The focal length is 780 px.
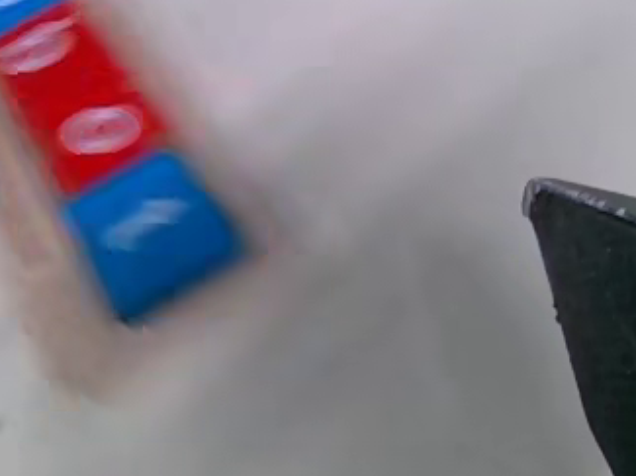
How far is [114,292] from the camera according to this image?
0.167 meters

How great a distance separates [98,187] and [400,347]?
0.080 metres

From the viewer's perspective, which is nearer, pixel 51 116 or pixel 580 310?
pixel 580 310

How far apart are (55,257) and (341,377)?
0.233 ft

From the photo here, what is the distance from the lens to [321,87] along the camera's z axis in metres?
0.189

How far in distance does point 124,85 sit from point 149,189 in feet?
0.113

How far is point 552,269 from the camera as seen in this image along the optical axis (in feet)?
0.345

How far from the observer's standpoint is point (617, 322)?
8.9 cm

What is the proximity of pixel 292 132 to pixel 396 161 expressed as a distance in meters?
0.026

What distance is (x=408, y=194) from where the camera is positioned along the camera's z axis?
0.562ft

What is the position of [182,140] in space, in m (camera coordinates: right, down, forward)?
(-0.033, -0.024, 0.186)

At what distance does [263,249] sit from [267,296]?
0.011 meters

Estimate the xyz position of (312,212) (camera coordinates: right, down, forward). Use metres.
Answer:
(-0.002, -0.006, 0.173)

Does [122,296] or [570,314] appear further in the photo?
[122,296]

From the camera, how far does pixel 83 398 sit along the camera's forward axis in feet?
0.505

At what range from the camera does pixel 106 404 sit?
6.03 inches

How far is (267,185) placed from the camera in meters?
0.178

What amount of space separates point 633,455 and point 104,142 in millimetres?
138

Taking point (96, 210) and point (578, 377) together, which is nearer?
point (578, 377)

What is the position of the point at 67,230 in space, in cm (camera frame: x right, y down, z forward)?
(-5.9, -0.2, 17.6)

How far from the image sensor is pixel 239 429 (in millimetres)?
148
